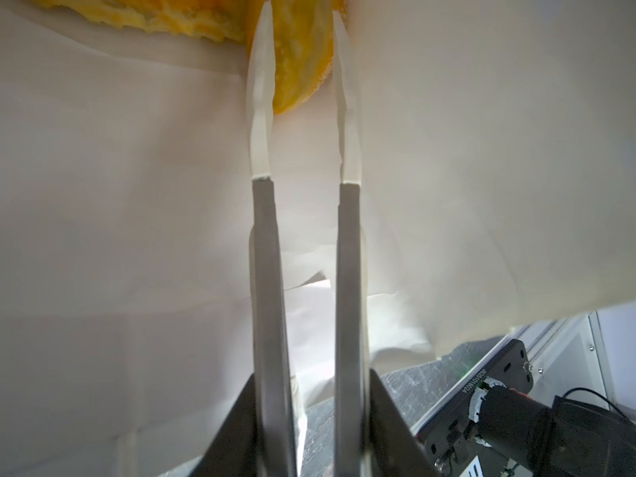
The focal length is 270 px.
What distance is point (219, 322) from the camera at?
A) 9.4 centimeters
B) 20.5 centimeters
B)
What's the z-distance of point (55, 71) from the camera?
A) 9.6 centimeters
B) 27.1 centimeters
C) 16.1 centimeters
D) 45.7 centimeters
C)
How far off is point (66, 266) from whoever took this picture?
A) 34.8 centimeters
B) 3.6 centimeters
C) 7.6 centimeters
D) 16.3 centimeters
D)
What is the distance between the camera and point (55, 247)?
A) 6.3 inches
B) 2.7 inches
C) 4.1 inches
A)
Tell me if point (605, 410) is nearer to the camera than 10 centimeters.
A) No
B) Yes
A)
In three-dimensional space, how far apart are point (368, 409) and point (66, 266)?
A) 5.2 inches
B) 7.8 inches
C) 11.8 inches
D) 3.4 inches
B)
